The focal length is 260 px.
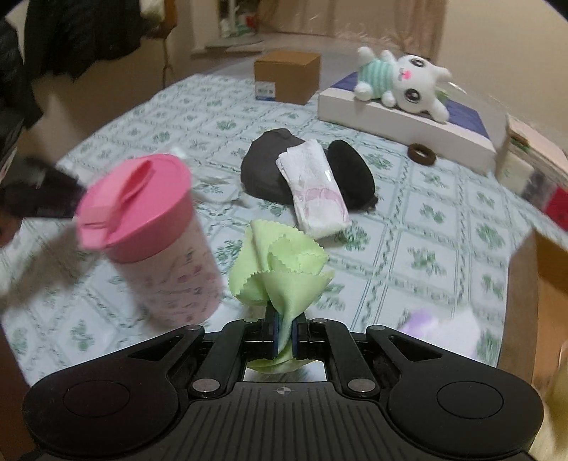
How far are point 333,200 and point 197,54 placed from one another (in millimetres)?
1711

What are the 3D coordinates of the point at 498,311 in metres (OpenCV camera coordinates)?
(0.246, 0.076, 0.219)

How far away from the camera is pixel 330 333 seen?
8.7 cm

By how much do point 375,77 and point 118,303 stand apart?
525 millimetres

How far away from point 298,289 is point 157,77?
1.72 meters

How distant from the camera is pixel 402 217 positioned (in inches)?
12.32

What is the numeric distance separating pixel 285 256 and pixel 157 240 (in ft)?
0.27

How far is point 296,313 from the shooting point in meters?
0.11

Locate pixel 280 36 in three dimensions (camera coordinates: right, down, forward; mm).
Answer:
(-3, -1557, 1536)

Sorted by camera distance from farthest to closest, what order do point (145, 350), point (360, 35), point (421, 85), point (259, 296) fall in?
point (360, 35), point (421, 85), point (259, 296), point (145, 350)

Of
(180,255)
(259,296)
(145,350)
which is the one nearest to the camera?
(145,350)

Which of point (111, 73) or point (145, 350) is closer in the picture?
point (145, 350)

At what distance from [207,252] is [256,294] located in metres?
0.10

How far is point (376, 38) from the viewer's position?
1.40 m

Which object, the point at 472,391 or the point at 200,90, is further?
the point at 200,90

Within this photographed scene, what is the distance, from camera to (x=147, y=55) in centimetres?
109.7

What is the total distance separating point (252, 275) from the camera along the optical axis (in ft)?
0.43

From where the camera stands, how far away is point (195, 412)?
46mm

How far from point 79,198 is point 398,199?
395 millimetres

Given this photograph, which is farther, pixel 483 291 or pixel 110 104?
pixel 110 104

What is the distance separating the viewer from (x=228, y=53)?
1.26m

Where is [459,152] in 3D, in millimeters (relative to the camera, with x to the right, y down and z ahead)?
(319, -167, 379)

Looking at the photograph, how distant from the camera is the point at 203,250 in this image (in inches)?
8.11
